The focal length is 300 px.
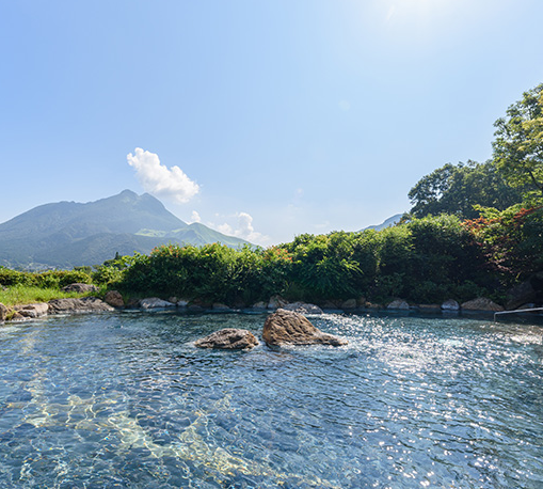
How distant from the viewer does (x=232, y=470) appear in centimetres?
422

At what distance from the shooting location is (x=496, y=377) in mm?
8449

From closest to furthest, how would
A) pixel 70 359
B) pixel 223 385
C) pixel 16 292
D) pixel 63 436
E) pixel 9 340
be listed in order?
pixel 63 436 → pixel 223 385 → pixel 70 359 → pixel 9 340 → pixel 16 292

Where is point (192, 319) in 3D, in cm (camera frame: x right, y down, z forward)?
(-485, 467, 1832)

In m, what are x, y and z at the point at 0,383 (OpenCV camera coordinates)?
(-6.67, 3.45, 7.20)

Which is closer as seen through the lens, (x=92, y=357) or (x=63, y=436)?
(x=63, y=436)

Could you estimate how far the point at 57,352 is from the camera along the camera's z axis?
10138 mm

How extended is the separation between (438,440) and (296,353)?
20.0 feet

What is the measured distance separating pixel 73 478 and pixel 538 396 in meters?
9.48

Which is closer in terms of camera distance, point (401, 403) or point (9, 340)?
point (401, 403)

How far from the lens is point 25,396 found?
6523 millimetres

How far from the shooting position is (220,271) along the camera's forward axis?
25168 millimetres

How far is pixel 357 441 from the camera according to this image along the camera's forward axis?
5.07m

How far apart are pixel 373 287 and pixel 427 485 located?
24406 millimetres

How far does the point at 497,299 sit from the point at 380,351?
63.0ft

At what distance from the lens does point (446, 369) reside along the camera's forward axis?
30.0 ft

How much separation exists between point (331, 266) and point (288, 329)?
13.8m

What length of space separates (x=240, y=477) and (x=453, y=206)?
63459mm

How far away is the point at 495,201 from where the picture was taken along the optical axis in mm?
50178

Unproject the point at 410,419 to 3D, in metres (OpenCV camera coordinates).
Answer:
(2.73, 3.46, 5.90)

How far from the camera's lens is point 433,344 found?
12506 millimetres

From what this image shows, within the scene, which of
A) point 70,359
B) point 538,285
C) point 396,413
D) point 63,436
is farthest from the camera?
point 538,285

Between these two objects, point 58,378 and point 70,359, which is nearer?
point 58,378
